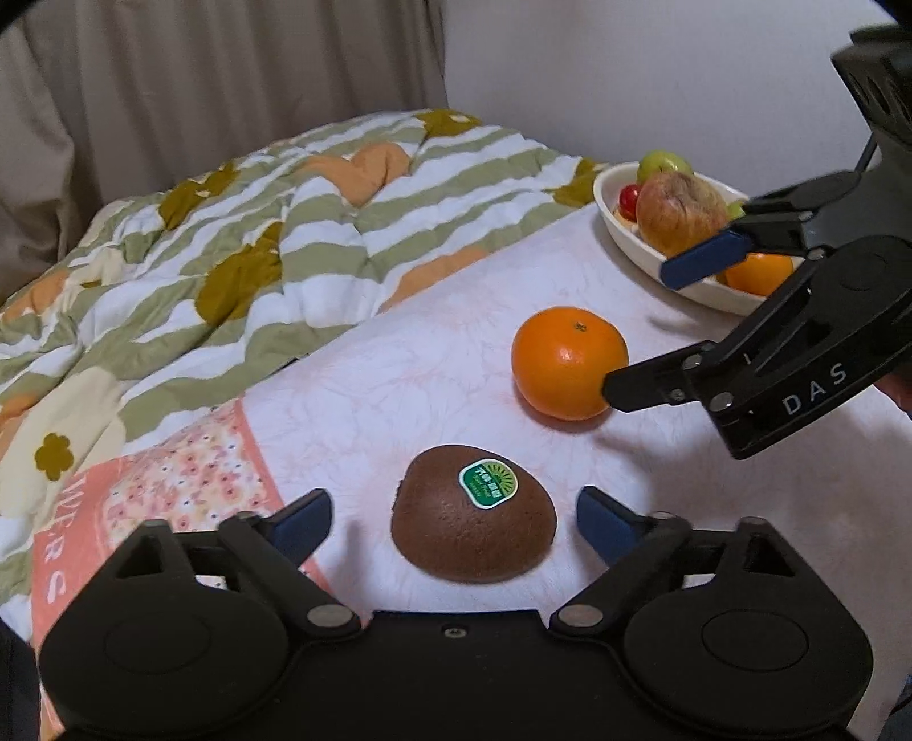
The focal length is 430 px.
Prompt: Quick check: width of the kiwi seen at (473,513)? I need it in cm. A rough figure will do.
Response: 6 cm

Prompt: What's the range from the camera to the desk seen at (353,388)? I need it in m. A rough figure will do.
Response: About 0.23 m.

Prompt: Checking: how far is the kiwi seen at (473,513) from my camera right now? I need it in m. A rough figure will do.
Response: Maybe 0.14 m.

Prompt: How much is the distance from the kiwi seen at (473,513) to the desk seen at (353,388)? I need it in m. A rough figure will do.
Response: I get 0.11 m.

